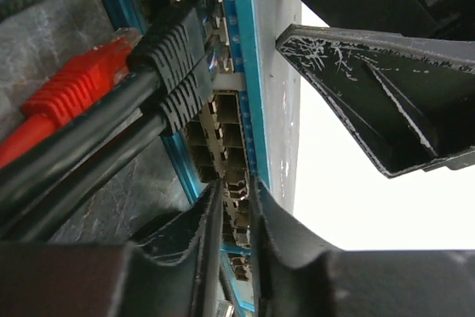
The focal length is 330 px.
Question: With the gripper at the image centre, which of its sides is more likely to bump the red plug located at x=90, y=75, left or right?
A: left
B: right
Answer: A

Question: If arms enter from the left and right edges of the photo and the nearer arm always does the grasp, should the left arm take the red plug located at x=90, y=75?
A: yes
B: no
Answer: A

